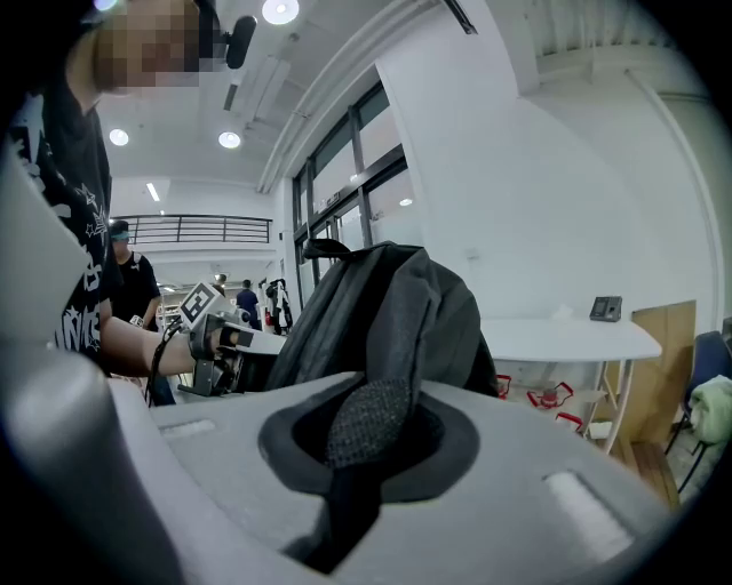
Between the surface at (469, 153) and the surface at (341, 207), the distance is 2.0 m.
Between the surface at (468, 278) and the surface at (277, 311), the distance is 3.7 m.
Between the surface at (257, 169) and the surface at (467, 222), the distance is 5.5 m.
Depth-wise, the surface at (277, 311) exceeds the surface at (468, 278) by 2.3 m.
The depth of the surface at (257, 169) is 3.8 m.
